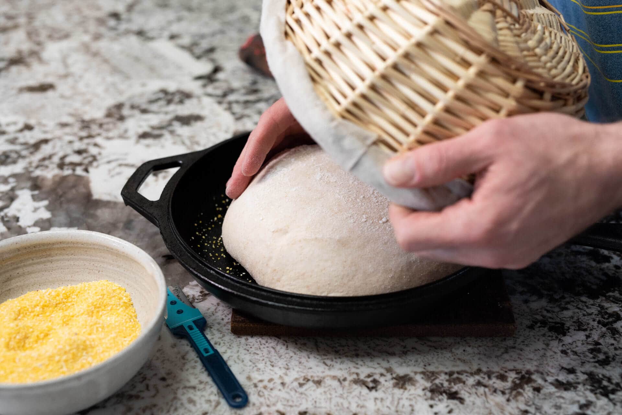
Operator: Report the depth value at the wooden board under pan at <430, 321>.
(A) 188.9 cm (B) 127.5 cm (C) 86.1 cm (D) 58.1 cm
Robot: D
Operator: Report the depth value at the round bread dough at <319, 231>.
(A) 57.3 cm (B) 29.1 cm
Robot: A
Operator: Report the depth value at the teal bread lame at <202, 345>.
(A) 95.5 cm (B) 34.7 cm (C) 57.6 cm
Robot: C
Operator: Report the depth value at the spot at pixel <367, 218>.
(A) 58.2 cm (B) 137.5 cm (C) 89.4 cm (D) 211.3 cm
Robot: A
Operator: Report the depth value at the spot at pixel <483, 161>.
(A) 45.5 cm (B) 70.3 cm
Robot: A
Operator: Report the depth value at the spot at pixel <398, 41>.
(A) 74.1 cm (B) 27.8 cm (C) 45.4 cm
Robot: C
